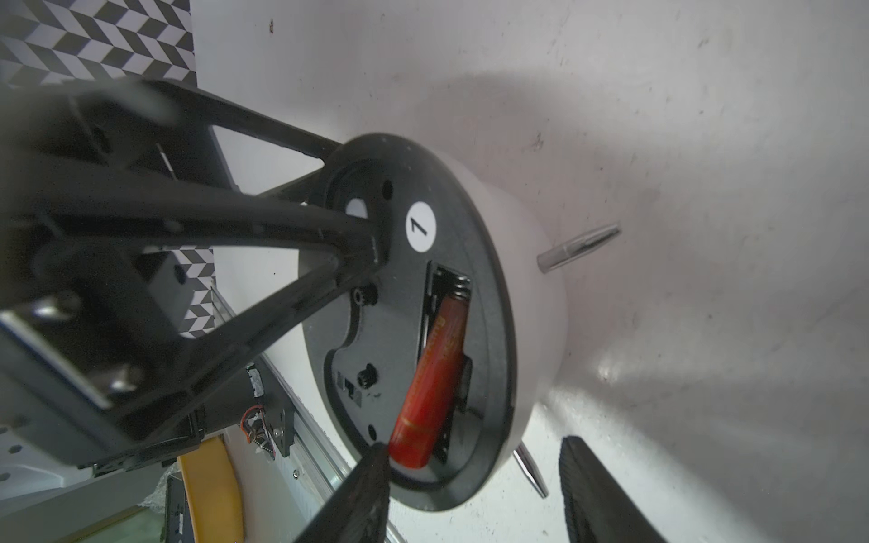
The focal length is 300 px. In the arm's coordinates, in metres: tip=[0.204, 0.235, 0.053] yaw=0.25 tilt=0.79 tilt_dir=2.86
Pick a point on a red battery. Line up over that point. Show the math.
Red battery: pixel (433, 376)
Spot straight below the gripper: (456, 456)
Offset right in the picture ≈ -0.003 m
Offset up in the picture ≈ 0.025 m
Picture right, in the arm's axes = (cos(yaw), sin(yaw)) = (cos(0.25), sin(0.25)) = (0.969, 0.247)
Picture up, in the arm's axes = (-sin(yaw), cos(yaw)) = (-0.247, 0.969)
Move = offset right · picture right + offset up · picture up = -0.003 · (0.969, 0.247) + 0.025 · (-0.247, 0.969) = (-0.009, 0.023) m
New position = tip + move = (0.204, 0.235) + (-0.009, 0.023) = (0.195, 0.258) m
Distance to move = √((-0.009)² + 0.023²) = 0.025 m
Already lined up (within 0.02 m)? 0.025 ≥ 0.02, so no
